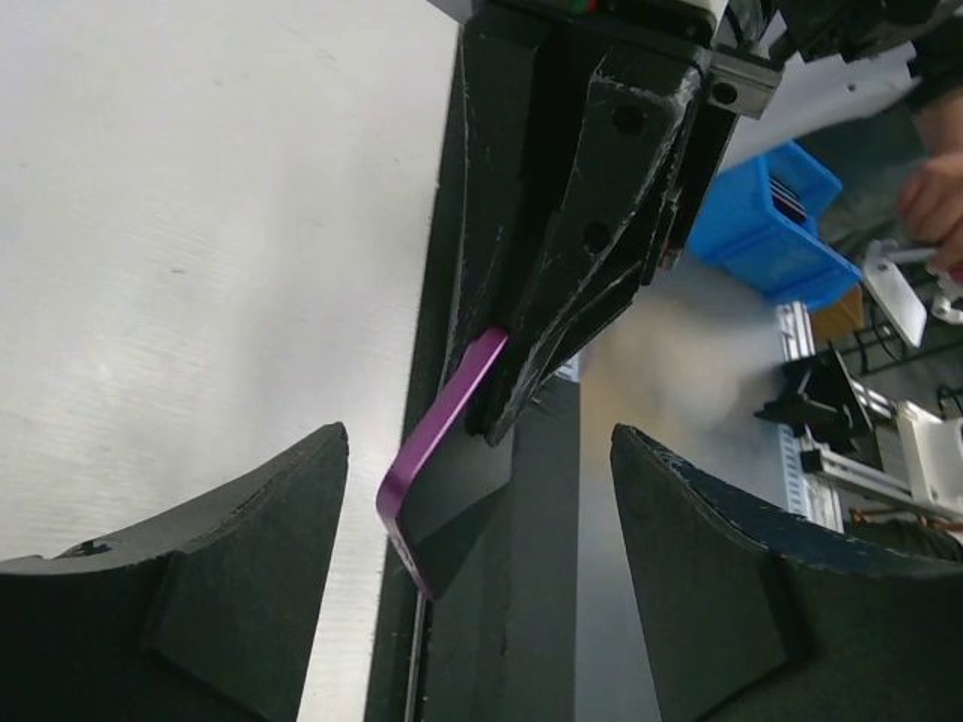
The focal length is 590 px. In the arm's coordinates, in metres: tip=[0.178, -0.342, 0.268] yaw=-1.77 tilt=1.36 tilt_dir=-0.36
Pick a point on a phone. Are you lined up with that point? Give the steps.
Phone: at (449, 453)
Spot straight below the gripper: (438, 455)
Gap right in the image ≈ 0.009 m
Gap up in the image ≈ 0.004 m
Image right, in the arm's axes = (cos(yaw), sin(yaw)) = (cos(-1.77), sin(-1.77)) = (-0.198, -0.980)
Image up, in the arm's axes = (-sin(yaw), cos(yaw)) = (0.980, -0.198)
Move = gap right * image right + gap up * image up = 0.009 * (-0.198, -0.980) + 0.004 * (0.980, -0.198) = (0.002, -0.010) m
New position = tip + move = (0.178, -0.342) + (0.002, -0.010) = (0.180, -0.352) m
Length of the move = sqrt(0.002^2 + (-0.010)^2) = 0.010 m
Lined up (within 0.02 m)? 0.010 < 0.02, so yes
